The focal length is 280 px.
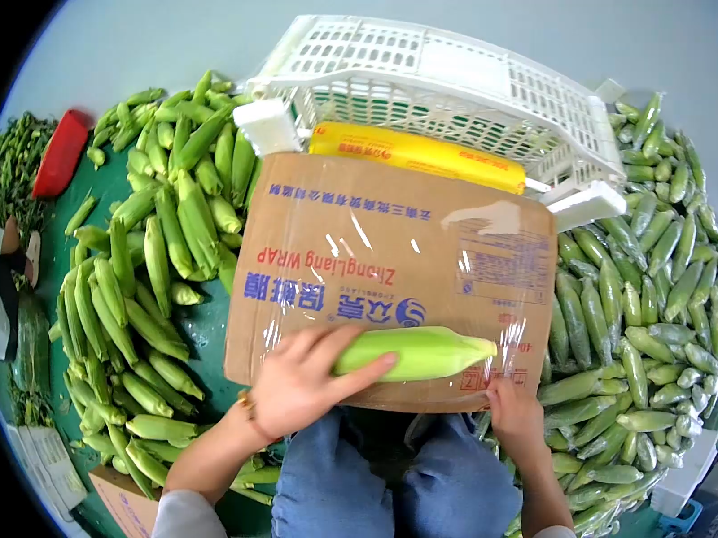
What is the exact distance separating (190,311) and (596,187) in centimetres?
90.2

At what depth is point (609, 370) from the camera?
463mm

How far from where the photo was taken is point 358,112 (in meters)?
0.477

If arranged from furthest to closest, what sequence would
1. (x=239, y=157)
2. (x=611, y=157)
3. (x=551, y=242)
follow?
(x=239, y=157), (x=551, y=242), (x=611, y=157)

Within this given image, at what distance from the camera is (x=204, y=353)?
62.0 centimetres

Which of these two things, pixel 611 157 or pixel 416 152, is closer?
pixel 611 157

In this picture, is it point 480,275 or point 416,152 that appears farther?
point 416,152

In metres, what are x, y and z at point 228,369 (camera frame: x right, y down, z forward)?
(-0.185, 0.137, 0.338)

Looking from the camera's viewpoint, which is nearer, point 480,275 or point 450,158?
point 480,275

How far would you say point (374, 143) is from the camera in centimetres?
46.0

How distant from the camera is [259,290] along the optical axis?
0.352 metres

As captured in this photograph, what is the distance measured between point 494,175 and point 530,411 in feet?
1.343

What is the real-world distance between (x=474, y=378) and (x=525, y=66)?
480 millimetres

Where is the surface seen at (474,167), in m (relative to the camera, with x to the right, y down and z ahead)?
(0.207, -0.190, 0.454)

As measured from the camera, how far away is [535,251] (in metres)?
0.377

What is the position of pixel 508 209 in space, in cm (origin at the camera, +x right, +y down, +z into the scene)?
(23.4, -9.6, 38.5)

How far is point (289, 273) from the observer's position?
0.359 m

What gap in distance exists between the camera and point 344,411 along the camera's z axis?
37.5cm

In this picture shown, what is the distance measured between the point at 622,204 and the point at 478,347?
314mm

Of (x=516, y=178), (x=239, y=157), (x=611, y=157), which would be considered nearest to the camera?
(x=611, y=157)

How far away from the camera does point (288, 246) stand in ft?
1.201

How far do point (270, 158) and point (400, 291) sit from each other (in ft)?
0.912

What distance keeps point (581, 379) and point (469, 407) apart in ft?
1.301
